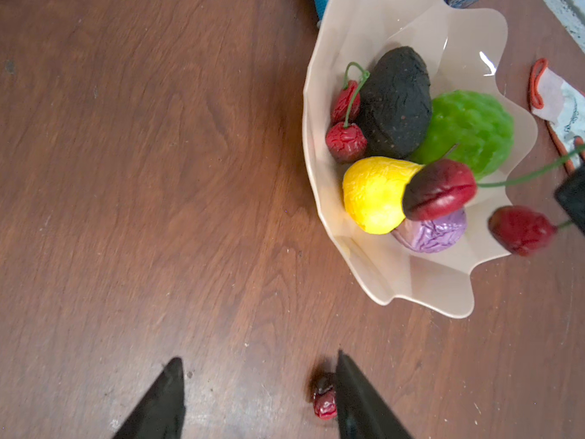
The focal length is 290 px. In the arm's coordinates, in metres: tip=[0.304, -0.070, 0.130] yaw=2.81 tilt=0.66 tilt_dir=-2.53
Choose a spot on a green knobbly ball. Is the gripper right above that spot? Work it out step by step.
Green knobbly ball: pixel (470, 121)
Where the gripper would land: (187, 289)
Error right in the image ≈ 0.199 m
Error up in the image ≈ 0.116 m
Image right, in the arm's axes = (cos(yaw), sin(yaw)) = (cos(2.81), sin(2.81)) = (-0.946, 0.326)
Image up, in the arm's axes = (-sin(yaw), cos(yaw)) = (-0.326, -0.946)
Move = error right × image right + error up × image up = 0.199 × (-0.946, 0.326) + 0.116 × (-0.326, -0.946) = (-0.226, -0.045) m
Target = tip + move = (0.304, -0.070) + (-0.226, -0.045) = (0.078, -0.115) m
Length of the move = √((-0.226)² + (-0.045)²) = 0.230 m
Lined up (within 0.02 m)? 0.230 ≥ 0.02, so no
